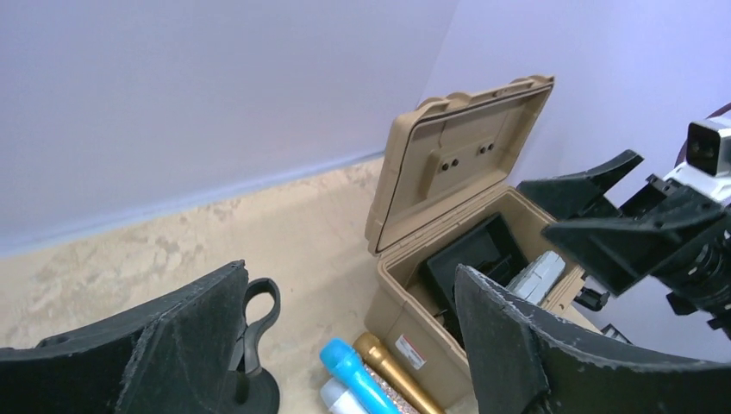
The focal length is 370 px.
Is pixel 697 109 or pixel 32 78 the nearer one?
pixel 32 78

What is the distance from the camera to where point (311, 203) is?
874 mm

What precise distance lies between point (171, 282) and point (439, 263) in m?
0.483

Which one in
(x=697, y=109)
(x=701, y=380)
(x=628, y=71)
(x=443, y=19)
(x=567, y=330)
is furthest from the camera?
(x=443, y=19)

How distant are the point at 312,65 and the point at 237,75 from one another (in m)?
0.160

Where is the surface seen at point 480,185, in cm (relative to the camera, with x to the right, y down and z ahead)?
(22.7, -5.2, 77.0)

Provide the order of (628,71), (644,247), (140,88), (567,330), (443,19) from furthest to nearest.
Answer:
(443,19)
(628,71)
(140,88)
(644,247)
(567,330)

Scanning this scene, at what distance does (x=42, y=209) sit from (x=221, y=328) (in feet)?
2.300

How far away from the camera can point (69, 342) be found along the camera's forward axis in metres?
0.070

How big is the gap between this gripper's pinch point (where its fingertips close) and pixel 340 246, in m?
0.662

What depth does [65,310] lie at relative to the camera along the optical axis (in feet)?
1.833

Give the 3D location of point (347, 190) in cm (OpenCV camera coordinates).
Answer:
(-6.0, -5.1, 94.6)

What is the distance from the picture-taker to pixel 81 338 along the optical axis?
0.074 m

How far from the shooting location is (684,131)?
64.7 centimetres

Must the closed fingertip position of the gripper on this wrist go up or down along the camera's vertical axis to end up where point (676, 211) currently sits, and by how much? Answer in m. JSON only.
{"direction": "up", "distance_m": 0.023}

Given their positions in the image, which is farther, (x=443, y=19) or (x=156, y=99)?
(x=443, y=19)

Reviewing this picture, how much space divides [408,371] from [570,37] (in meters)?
0.717

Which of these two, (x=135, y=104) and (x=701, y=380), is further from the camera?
(x=135, y=104)

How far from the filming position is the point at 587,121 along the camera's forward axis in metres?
0.762

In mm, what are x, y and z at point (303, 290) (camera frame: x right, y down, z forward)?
(-128, 151, 701)

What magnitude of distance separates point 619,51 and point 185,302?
2.775ft

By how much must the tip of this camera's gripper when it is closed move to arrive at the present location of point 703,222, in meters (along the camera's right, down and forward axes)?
(0.267, -0.015, 0.137)

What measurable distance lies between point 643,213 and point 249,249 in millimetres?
635

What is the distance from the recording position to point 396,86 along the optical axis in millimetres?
970

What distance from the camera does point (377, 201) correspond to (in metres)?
0.523

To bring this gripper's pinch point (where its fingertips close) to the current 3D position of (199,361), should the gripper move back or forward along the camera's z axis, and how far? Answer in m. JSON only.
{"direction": "back", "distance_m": 0.044}

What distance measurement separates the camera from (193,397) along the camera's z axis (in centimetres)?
10.1
